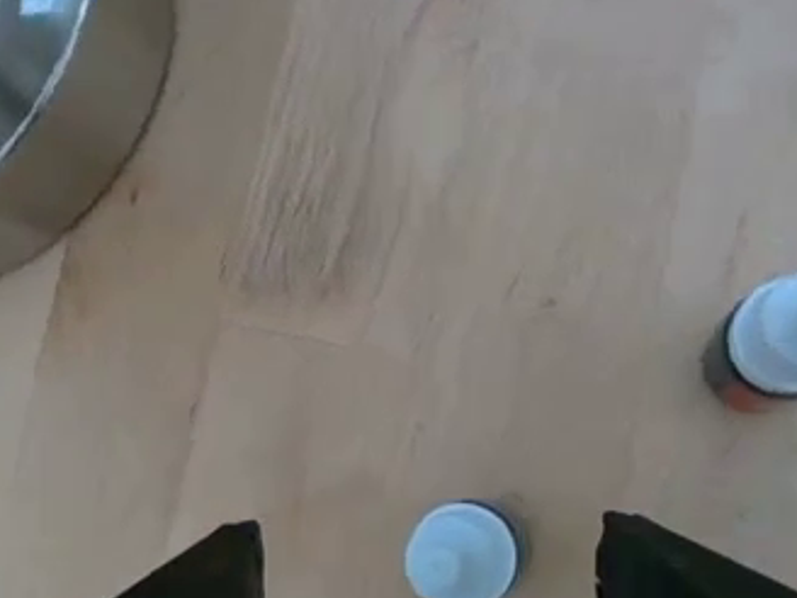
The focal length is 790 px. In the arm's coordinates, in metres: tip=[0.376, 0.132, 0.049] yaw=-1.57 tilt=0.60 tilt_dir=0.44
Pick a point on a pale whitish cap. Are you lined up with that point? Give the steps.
Pale whitish cap: at (455, 557)
Spot straight below the gripper: (445, 538)
Gap right in the image ≈ 0.001 m
Gap up in the image ≈ -0.003 m
Image right, in the arm's axes = (cos(yaw), sin(yaw)) = (cos(-1.57), sin(-1.57)) = (0.001, -1.000)
Image up, in the arm's axes = (-sin(yaw), cos(yaw)) = (1.000, 0.001)
Move = gap right · image right + gap up · image up = 0.001 · (0.001, -1.000) + (-0.003) · (1.000, 0.001) = (-0.003, -0.001) m
New position = tip + move = (0.376, 0.132) + (-0.003, -0.001) = (0.373, 0.131) m
Distance to move = √((-0.003)² + (-0.001)²) = 0.003 m
Lined up (within 0.02 m)? 0.003 < 0.02, so yes
